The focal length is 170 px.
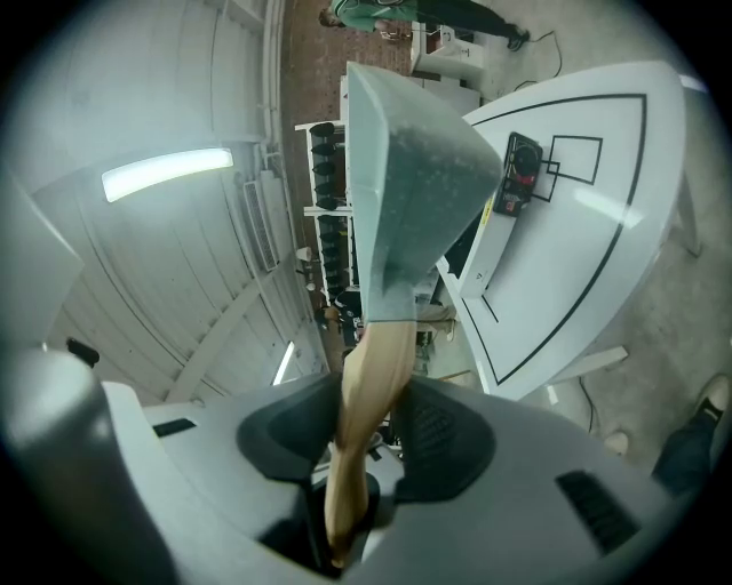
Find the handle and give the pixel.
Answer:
(372,383)

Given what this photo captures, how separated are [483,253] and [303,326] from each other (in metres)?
4.568

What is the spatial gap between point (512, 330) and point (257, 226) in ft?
8.727

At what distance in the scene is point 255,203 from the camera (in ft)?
6.173

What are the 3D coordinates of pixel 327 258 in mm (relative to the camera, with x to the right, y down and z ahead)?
(-553, -459, 2401)

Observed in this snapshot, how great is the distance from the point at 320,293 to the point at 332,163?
2.399m

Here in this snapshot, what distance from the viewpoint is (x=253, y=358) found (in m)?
2.400

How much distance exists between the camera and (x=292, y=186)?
239.4 cm

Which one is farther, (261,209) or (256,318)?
(256,318)

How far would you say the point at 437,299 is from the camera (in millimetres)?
2668

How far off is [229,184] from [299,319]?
3246mm

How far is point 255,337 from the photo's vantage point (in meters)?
2.489

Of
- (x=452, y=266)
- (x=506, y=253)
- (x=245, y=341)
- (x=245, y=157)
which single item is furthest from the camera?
(x=245, y=341)

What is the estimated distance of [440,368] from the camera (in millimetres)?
2348

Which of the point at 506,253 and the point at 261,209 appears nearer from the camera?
the point at 506,253

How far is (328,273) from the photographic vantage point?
255.8 centimetres

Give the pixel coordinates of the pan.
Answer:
[412,171]

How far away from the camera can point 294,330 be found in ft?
12.824

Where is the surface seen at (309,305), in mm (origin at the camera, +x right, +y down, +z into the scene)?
(-1327, 343, 3889)
